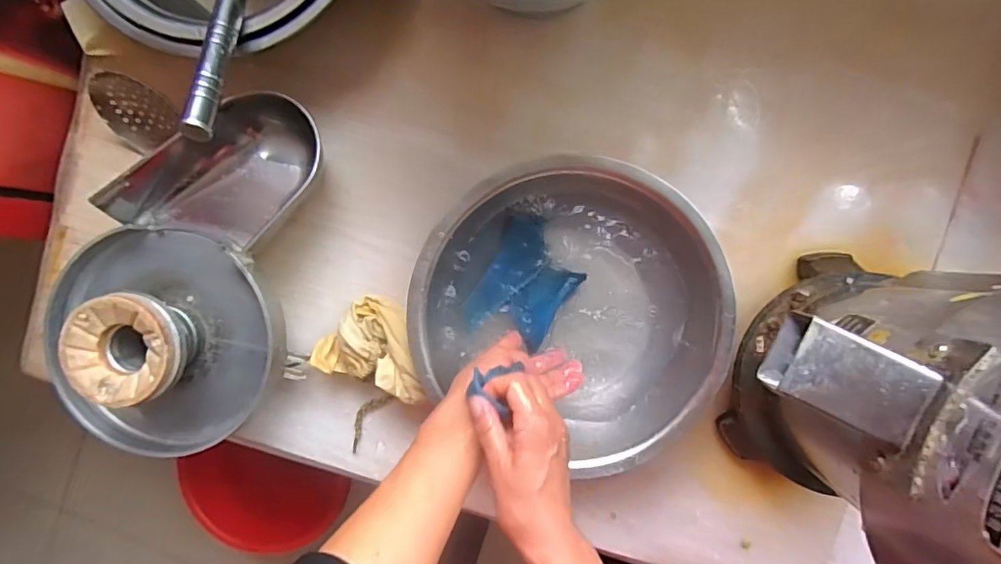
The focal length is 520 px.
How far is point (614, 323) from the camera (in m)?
0.514
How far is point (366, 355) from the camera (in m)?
0.538
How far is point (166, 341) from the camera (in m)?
0.482
